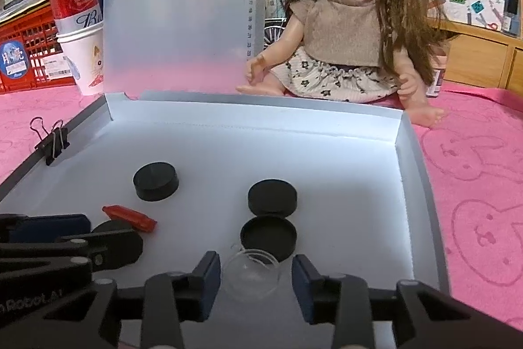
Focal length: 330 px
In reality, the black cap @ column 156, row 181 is 0.03 m wide.
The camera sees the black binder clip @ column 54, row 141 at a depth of 0.25 m.
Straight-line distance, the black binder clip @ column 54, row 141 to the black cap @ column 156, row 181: 0.11 m.
